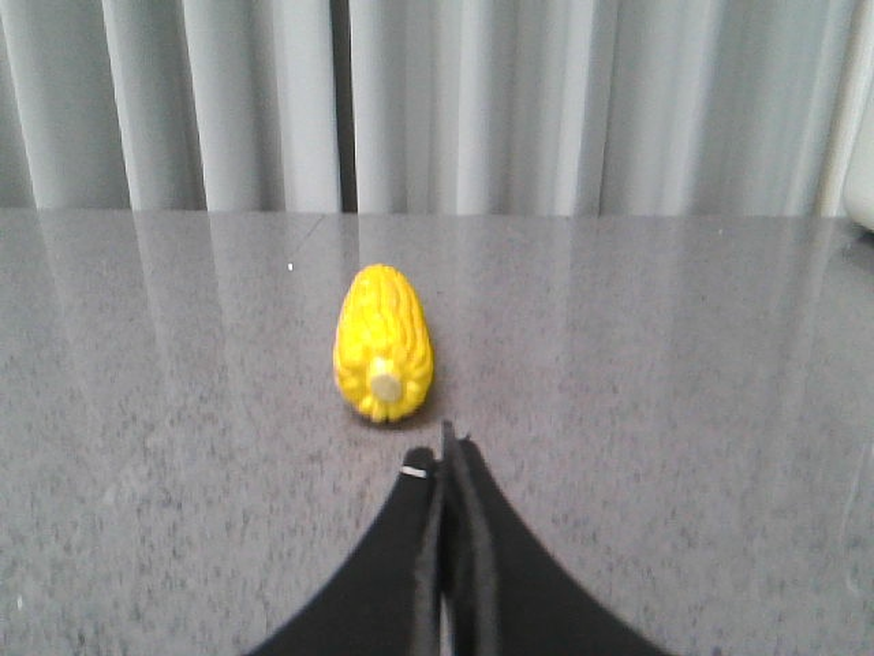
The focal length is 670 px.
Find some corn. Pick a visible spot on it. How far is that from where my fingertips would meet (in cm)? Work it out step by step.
Where the fingertips would meet: at (450, 496), depth ≈ 11.7 cm
Corn: at (384, 356), depth ≈ 32.0 cm
Forward = object depth - fingertip depth = 32.0 - 11.7 = 20.3 cm
Right of the fingertips ≈ -2.6 cm
Down from the fingertips ≈ -1.1 cm
Distance = √(forward² + right² + down²) = √(20.3² + (-2.6)² + (-1.1)²) = 20.5 cm
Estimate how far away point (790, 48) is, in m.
0.687
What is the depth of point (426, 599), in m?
0.071
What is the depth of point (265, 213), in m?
0.752
